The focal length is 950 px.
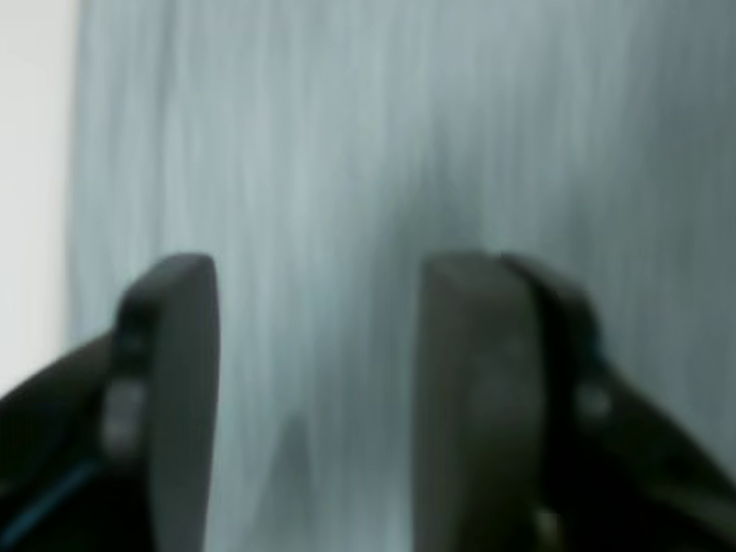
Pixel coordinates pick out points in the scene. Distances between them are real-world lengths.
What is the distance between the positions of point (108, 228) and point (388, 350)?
2.54 inches

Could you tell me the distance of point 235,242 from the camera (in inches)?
8.00

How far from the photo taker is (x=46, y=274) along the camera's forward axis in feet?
0.650

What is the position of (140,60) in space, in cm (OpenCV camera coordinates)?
(-4.9, -4.6, 20.7)

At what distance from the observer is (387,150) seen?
211 millimetres

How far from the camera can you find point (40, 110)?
0.203m

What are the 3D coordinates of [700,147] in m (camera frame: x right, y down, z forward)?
(0.074, -0.028, 0.217)

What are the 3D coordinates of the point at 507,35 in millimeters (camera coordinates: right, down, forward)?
(31, -53, 217)

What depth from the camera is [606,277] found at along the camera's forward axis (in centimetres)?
20.9

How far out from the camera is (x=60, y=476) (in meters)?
0.083

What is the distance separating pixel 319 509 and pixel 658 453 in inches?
4.69

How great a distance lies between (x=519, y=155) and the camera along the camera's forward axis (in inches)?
8.39

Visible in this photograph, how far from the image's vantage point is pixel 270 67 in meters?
0.211

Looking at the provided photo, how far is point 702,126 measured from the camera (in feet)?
0.713
